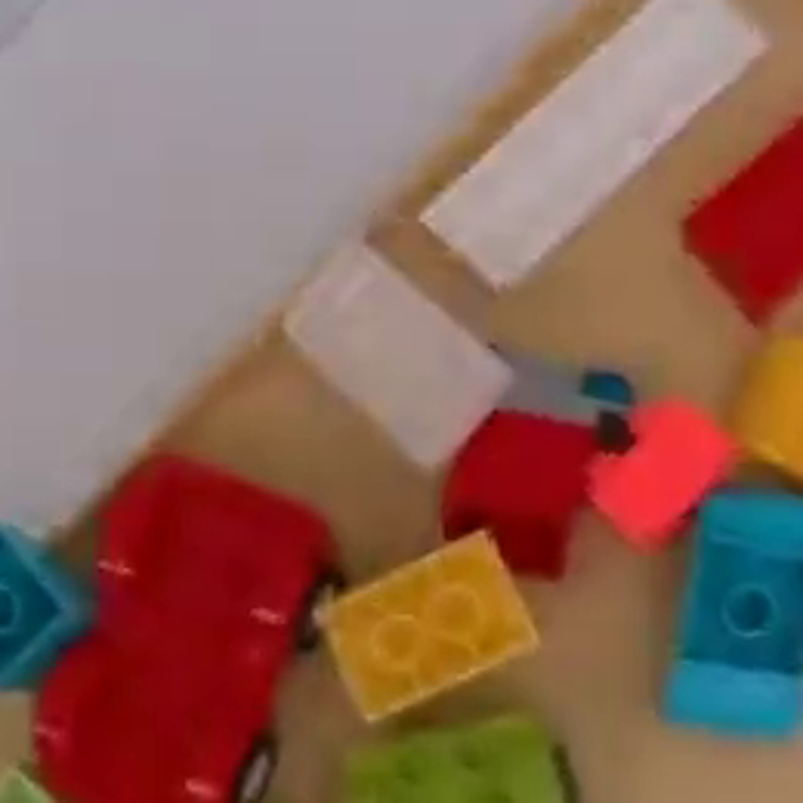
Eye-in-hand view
Operator: Toward the white tile @ <594, 128> in the image: is the blue block @ <752, 609> moved up or down?
Robot: Up
Operator: I need the white tile @ <594, 128> at the red car @ <183, 643>. Do I move it left or right in the picture?
Robot: Left
Operator: Which way across the photo must the blue block @ <752, 609> be dragged so that it reaches the red car @ <183, 643>? Answer right or left.
Robot: Left
Operator: Regarding the picture, is the red car @ <183, 643> down or up from the white tile @ <594, 128>?
Robot: Down
Operator: If the fingers spread to 0.02 meters, is the white tile @ <594, 128> too wide for them?
Robot: Yes
